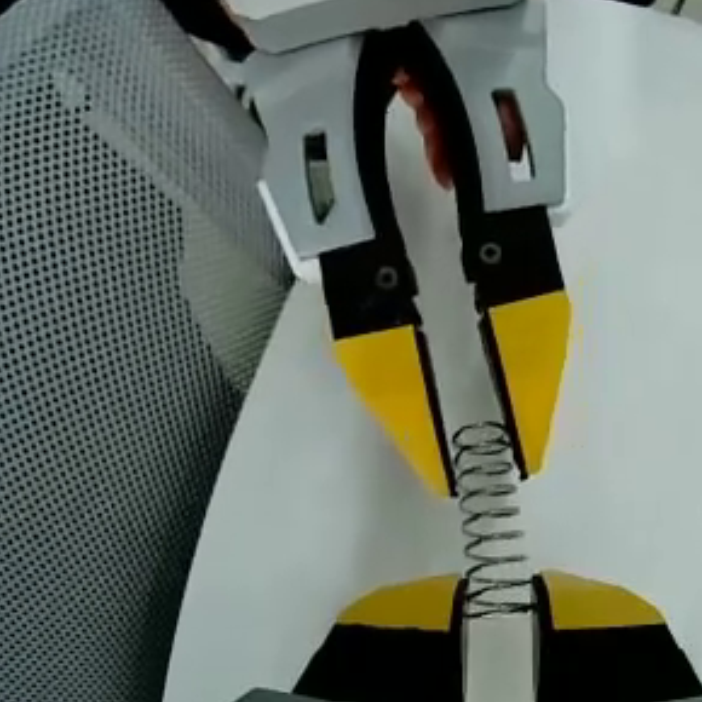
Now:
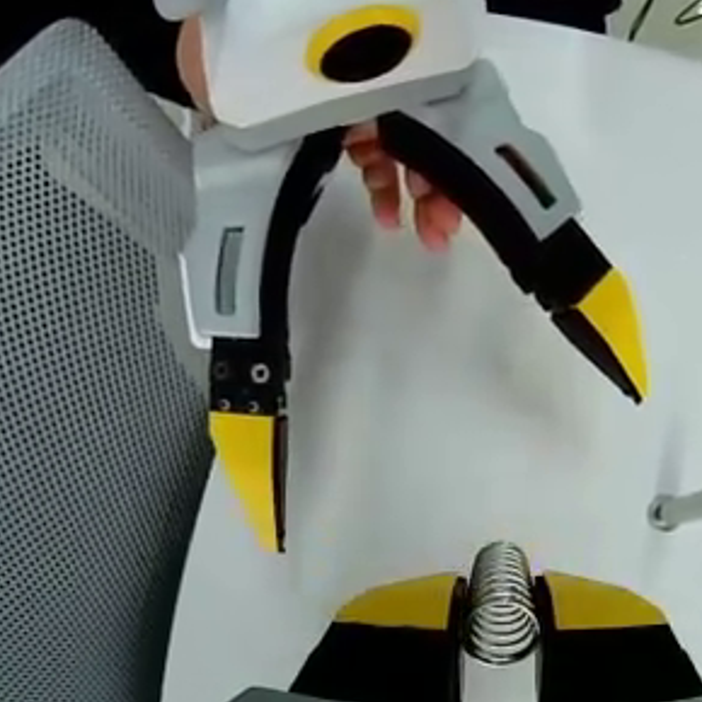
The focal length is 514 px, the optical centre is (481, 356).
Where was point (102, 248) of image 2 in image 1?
[125, 195]
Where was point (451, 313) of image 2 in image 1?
hidden
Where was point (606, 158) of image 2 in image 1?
[658, 124]
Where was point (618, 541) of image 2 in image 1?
[686, 521]
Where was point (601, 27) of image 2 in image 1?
[637, 12]
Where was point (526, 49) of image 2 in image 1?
[571, 18]
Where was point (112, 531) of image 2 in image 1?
[122, 509]
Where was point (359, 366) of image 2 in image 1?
hidden
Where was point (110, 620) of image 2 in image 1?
[116, 609]
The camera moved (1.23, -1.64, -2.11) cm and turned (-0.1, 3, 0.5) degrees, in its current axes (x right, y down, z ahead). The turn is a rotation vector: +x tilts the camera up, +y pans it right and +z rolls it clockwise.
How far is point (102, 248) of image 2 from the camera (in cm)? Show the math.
Same point in image 1: (125, 195)
Lens distortion: too large to triangulate
Depth by eye ≈ 17.5 cm
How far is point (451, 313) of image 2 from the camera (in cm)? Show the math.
Same point in image 1: hidden, so can't triangulate
Depth by eye ≈ 25.2 cm
